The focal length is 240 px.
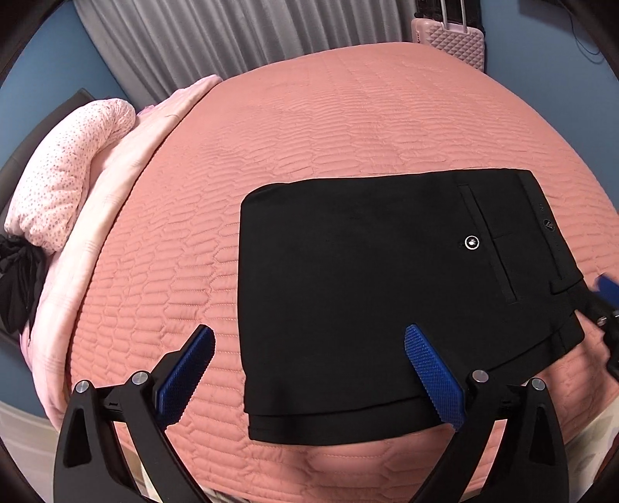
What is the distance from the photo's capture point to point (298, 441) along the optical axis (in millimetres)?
148

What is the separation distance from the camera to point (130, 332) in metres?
0.256

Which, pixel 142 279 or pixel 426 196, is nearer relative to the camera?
pixel 426 196

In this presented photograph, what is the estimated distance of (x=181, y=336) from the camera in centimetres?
23.7

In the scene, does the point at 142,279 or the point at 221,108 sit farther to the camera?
the point at 221,108

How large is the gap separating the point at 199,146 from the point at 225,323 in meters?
0.463

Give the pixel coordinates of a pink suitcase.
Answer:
(453, 42)

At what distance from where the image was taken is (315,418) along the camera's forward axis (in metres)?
0.144

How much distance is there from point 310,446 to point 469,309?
0.171 metres

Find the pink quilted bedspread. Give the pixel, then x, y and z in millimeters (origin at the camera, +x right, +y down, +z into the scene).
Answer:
(329,115), at (34, -281, 407)

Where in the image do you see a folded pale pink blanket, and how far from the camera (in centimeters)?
(115, 186), 45.3 centimeters

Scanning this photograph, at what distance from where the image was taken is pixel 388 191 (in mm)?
234

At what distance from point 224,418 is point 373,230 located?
0.758 feet

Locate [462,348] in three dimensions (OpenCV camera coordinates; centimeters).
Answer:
(10.9, 6.4, 13.9)

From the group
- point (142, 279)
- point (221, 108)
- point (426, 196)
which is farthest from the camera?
point (221, 108)

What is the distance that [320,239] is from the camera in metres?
0.223

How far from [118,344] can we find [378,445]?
357 mm

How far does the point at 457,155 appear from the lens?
0.280m

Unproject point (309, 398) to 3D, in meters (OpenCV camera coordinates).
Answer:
(-0.002, 0.098, 0.149)

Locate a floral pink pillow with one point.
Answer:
(69, 170)

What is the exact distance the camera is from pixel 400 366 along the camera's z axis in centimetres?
14.5
